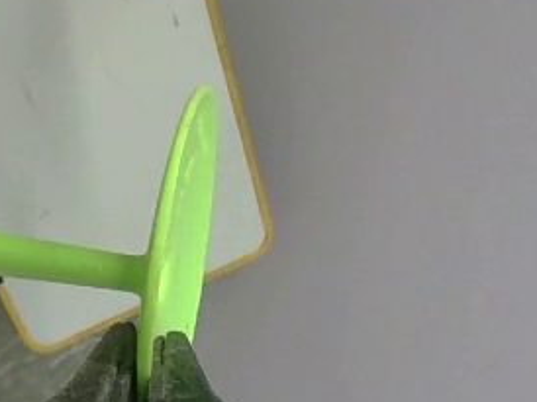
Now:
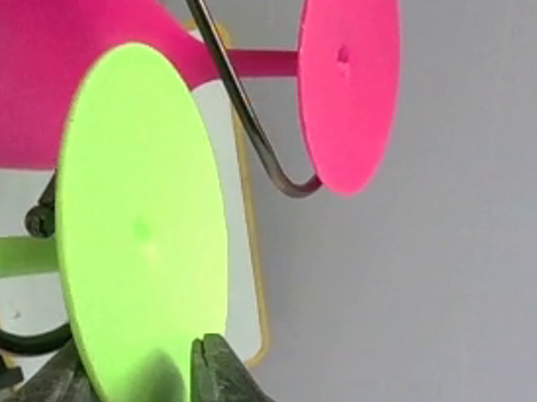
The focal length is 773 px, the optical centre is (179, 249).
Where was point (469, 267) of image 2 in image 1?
[480, 126]
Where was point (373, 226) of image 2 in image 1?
[373, 93]
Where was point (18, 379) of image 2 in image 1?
out of view
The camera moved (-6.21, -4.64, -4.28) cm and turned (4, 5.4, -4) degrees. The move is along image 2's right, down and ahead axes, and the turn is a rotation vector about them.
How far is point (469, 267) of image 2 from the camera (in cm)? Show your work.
Match in image 1: (480, 126)
Lens distortion: small
Without the rotation = (480, 126) rotated by (-4, -5.4, 4) degrees = (403, 202)
Disparity in x = 403 - 469 = -66 px
Pixels from centre = 403 - 179 = 224 px
Depth = (focal length * move right - pixels from centre * move ahead) / disparity = (773 * (-6.21) - 224 * (-4.28)) / (-66) = (-4800.33 - (-958.72)) / (-66) = -3841.61 / (-66) = 58.2 cm
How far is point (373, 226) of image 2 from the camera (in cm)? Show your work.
Match in image 1: (373, 93)
Lens distortion: small
Without the rotation = (373, 93) rotated by (-4, -5.4, 4) degrees = (304, 162)
Disparity in x = 304 - 373 = -69 px
Pixels from centre = 304 - 179 = 125 px
Depth = (focal length * move right - pixels from centre * move ahead) / disparity = (773 * (-6.21) - 125 * (-4.28)) / (-69) = (-4800.33 - (-535)) / (-69) = -4265.33 / (-69) = 61.8 cm
